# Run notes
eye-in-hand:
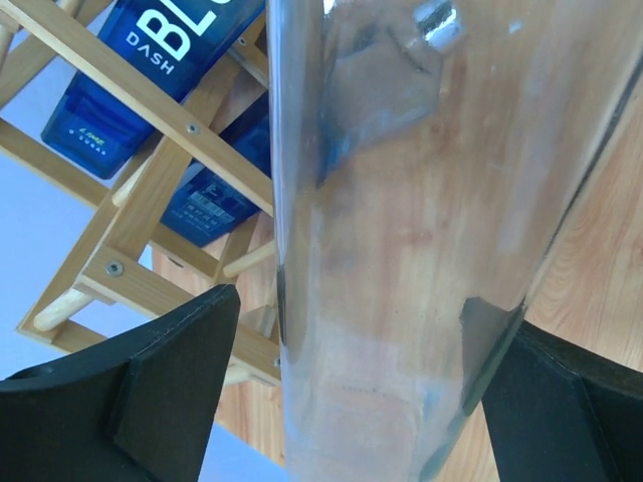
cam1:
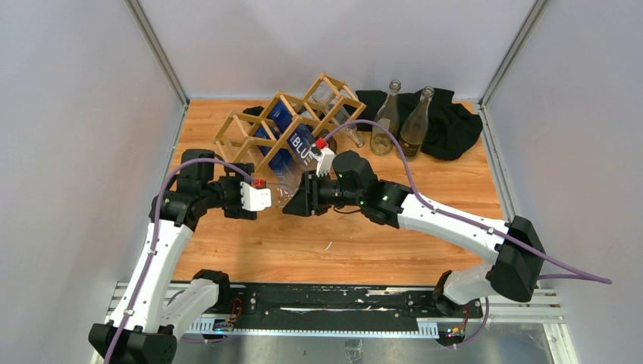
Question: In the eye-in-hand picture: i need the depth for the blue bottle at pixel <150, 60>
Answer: 28.0 cm

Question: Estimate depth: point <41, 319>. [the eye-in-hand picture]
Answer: 27.5 cm

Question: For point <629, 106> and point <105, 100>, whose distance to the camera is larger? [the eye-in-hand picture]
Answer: point <105, 100>

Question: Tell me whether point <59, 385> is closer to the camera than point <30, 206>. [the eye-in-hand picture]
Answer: yes

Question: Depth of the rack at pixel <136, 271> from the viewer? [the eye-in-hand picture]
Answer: 21.8 cm

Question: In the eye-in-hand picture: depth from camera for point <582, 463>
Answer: 7.0 cm

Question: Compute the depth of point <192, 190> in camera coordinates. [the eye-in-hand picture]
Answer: 37.0 cm

